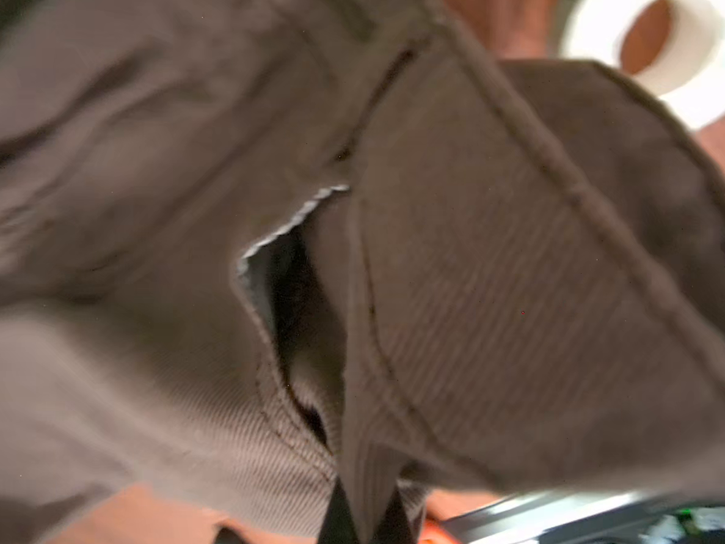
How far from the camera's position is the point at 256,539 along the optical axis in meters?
0.386

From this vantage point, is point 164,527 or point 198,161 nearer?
point 198,161

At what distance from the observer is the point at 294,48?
13.7 cm

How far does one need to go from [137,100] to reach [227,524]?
35.4cm

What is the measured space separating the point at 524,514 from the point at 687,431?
0.271 metres

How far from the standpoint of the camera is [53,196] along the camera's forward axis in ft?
0.572

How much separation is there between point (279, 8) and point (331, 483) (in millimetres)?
146

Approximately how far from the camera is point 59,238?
0.604 feet

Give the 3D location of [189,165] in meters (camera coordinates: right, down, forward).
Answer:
(-0.068, -0.039, 0.161)

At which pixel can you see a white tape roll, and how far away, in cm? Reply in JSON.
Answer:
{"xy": [691, 19], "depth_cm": 11.8}

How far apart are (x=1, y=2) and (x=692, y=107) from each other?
235mm

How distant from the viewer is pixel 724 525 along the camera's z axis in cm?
22.4

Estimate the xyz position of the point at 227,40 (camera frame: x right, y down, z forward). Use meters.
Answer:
(-0.046, -0.075, 0.140)

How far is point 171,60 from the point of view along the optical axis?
0.145m

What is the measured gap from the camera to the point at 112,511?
40.2cm

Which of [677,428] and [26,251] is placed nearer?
[677,428]

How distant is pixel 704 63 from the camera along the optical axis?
0.370ft

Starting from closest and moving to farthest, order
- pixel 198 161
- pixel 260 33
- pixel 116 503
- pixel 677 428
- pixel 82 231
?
pixel 677 428 < pixel 260 33 < pixel 198 161 < pixel 82 231 < pixel 116 503
